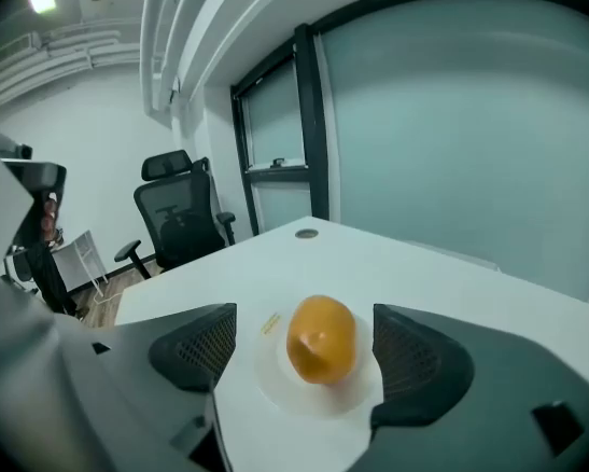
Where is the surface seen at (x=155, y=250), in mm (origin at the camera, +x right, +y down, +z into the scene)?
(-932, 111, 910)

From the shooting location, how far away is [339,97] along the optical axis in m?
0.673

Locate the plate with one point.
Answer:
[283, 385]

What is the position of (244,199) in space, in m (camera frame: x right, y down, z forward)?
(-0.525, -0.377, 1.654)

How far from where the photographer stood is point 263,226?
1.817 metres

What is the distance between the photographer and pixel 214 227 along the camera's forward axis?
111.0 centimetres

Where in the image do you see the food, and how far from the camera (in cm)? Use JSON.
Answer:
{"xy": [321, 338], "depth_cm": 14.2}

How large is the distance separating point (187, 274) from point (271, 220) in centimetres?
128.6

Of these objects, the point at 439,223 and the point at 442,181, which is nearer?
the point at 442,181

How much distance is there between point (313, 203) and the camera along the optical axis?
98.5cm

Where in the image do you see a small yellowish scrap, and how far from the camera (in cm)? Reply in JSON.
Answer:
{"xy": [270, 323], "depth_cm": 23.1}

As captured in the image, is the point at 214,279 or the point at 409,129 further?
the point at 409,129

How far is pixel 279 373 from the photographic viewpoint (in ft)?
0.531

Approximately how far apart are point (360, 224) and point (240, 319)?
2.778 feet

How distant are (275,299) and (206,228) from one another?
100.3 cm

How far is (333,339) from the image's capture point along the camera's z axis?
0.141 metres

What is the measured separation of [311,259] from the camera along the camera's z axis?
37.6 centimetres

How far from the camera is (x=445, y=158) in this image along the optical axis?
469 millimetres

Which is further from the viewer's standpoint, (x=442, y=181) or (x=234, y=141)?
(x=234, y=141)

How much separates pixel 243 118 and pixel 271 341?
1725 mm
